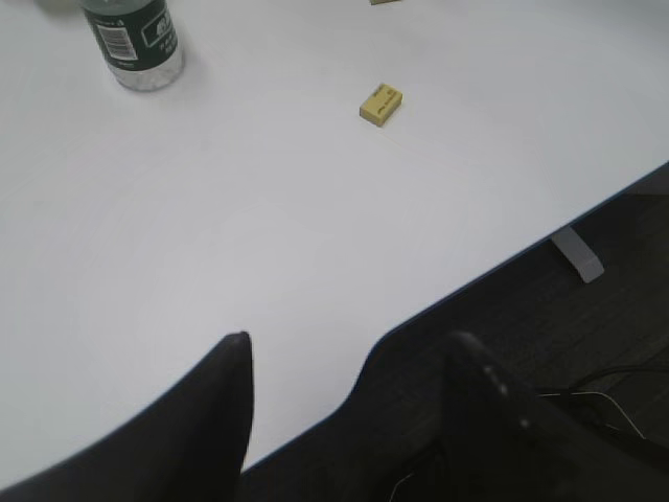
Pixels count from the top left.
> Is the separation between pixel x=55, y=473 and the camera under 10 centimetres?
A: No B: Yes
B: Yes
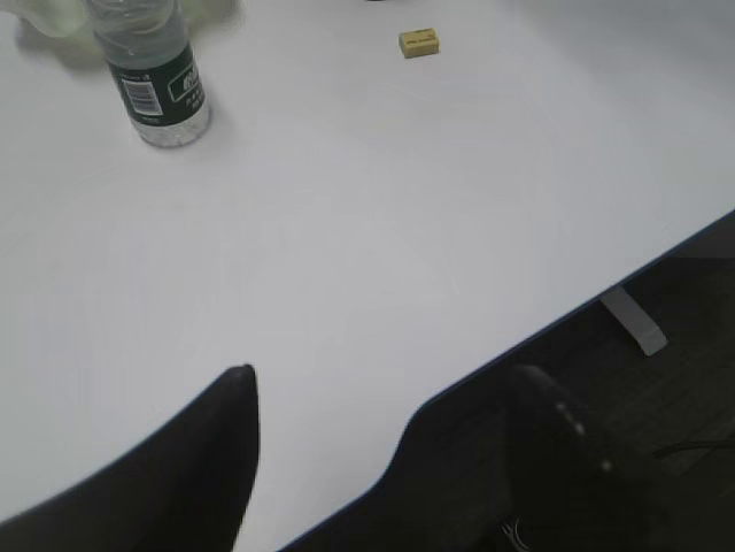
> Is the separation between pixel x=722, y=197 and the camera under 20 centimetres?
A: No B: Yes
A: No
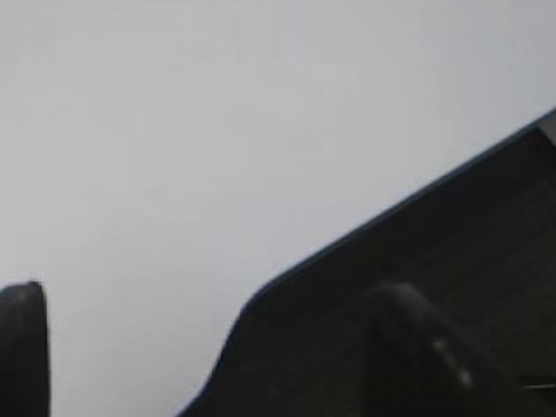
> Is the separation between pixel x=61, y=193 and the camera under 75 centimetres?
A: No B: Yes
B: Yes
